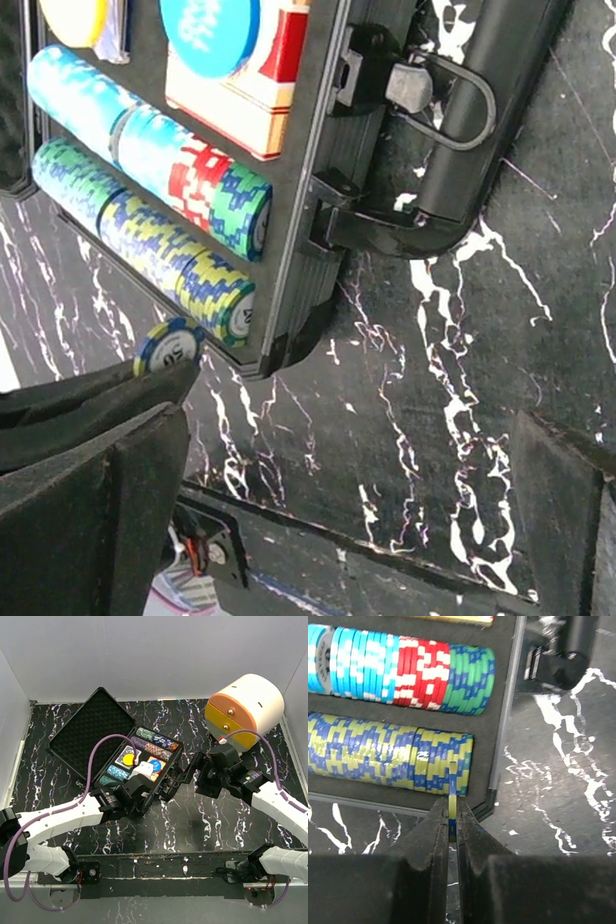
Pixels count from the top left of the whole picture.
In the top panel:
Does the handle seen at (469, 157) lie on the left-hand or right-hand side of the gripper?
Right

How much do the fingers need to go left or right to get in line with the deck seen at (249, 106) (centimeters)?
4 centimeters left

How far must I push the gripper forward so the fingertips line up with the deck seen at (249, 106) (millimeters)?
~150 millimeters

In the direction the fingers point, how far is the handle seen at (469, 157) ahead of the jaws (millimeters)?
~126 millimeters

